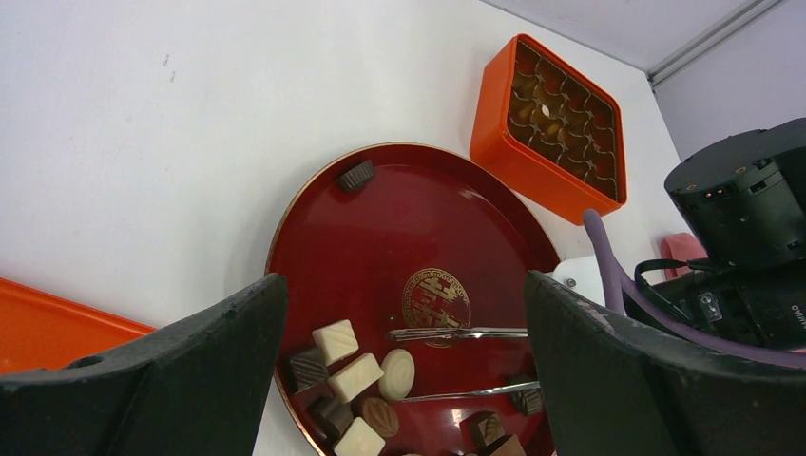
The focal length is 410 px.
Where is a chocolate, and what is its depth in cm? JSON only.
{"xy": [378, 413], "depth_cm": 28.3}
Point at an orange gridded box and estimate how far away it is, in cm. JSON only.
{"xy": [546, 142], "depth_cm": 47.0}
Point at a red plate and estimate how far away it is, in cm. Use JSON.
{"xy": [434, 228], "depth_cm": 38.9}
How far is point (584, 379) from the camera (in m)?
0.096
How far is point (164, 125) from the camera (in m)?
0.305
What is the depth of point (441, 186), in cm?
41.3
